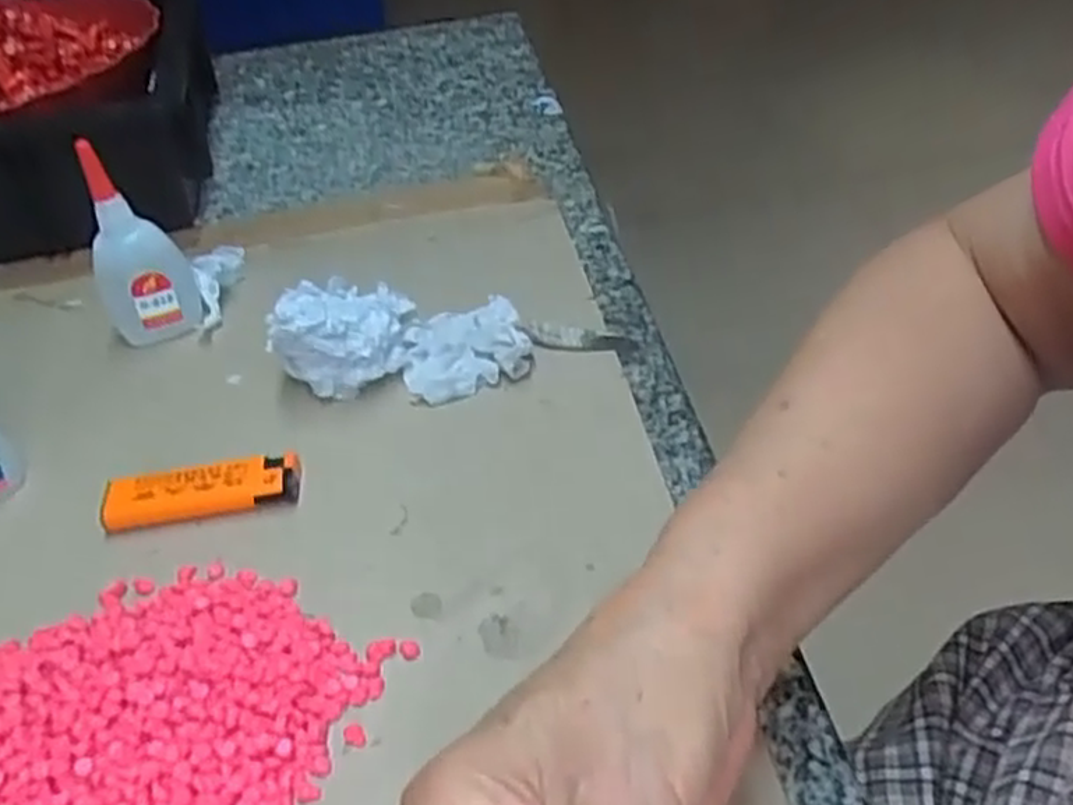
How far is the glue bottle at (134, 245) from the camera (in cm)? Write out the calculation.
Edges: (83, 138), (156, 344)
Real size ≈ 11.1 cm
Size in the image = √((156 - 83)² + (344 - 138)²) = 219 px
Focal length ≈ 970 px
Depth = focal length · real size / size in the image = 970 · 11.1 / 219 = 49.2 cm
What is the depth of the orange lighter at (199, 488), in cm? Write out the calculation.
Edges: (100, 509), (300, 475)
Real size ≈ 8.7 cm
Size in the image = √((300 - 100)² + (509 - 475)²) = 203 px
Depth = focal length · real size / size in the image = 970 · 8.7 / 203 = 41.6 cm
